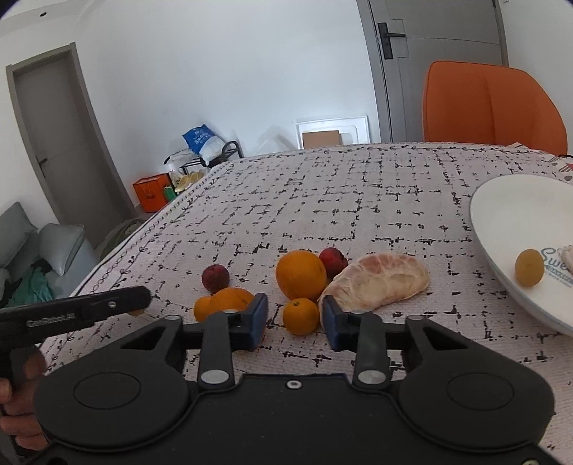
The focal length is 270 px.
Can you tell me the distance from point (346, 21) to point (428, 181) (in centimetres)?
147.0

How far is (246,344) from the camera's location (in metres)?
0.092

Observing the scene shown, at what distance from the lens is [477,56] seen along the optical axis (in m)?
1.003

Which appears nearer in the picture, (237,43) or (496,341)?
(496,341)

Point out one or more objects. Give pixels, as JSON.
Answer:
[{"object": "yellow-brown fruit", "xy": [529, 267]}]

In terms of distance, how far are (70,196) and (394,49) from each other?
2736 mm

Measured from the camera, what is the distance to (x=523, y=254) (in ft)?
0.473

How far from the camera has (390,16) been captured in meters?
1.048

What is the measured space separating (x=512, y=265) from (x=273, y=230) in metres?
0.229

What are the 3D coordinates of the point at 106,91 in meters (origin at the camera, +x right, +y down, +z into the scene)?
(-1.827, -1.411, 1.830)

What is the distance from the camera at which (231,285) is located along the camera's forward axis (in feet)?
0.757

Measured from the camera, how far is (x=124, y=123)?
79.41 inches

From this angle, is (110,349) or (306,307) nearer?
(110,349)

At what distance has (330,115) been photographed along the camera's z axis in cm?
156.6

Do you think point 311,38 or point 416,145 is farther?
point 311,38

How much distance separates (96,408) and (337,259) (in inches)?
7.17

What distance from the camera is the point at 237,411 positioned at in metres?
0.046

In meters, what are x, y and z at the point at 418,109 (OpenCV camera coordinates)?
(0.742, -0.759, 1.344)
